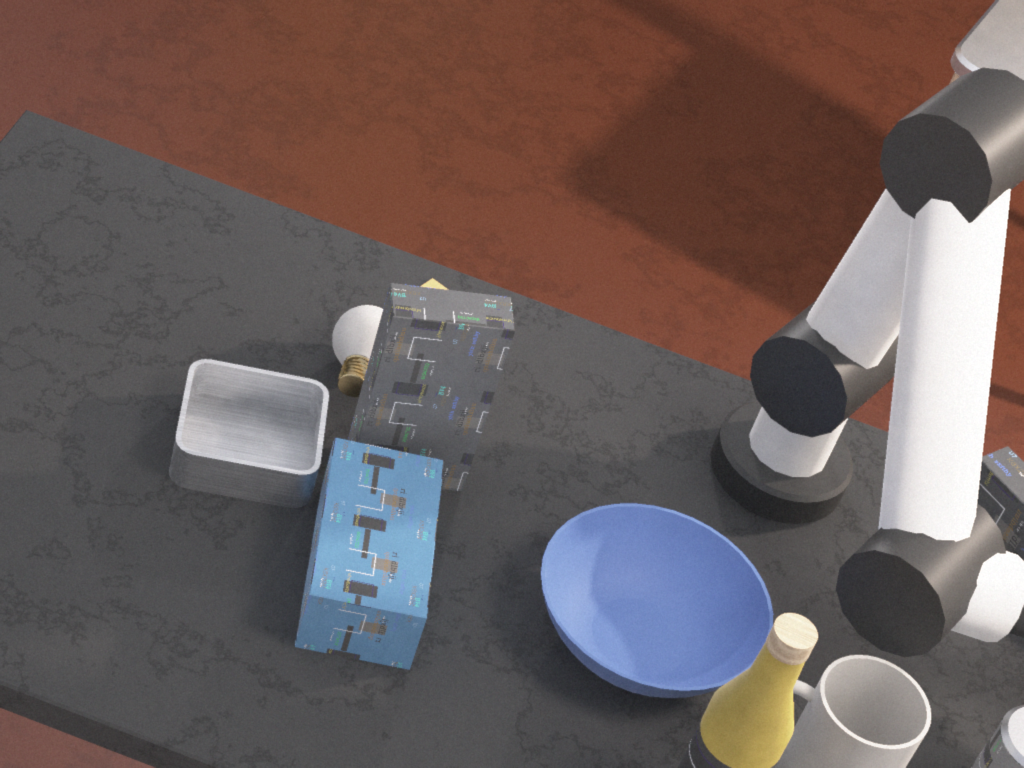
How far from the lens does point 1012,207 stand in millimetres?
3638

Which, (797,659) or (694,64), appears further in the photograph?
(694,64)

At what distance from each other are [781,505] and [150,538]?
1.723ft

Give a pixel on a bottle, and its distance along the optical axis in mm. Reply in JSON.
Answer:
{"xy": [755, 704], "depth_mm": 1463}

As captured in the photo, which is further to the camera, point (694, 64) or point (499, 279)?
point (694, 64)

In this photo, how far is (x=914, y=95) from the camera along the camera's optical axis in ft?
12.51

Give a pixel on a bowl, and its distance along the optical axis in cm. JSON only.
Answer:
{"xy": [654, 600], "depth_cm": 173.7}

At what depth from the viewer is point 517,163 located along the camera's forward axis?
11.150 ft

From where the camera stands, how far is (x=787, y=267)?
3.37 meters

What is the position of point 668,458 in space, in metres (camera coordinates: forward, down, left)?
(1.866, 0.064, -0.134)

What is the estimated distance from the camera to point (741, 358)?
3.19 metres

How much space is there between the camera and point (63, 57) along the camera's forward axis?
331.5cm

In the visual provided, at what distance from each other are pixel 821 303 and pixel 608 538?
0.25 m

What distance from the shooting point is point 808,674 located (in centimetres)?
172.7

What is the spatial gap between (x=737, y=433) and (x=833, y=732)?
1.187 feet

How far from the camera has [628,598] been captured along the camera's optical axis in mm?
1733

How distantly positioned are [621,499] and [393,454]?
0.722ft

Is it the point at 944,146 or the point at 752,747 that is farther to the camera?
the point at 944,146

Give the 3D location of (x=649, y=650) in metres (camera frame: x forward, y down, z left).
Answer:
(1.699, 0.207, -0.107)
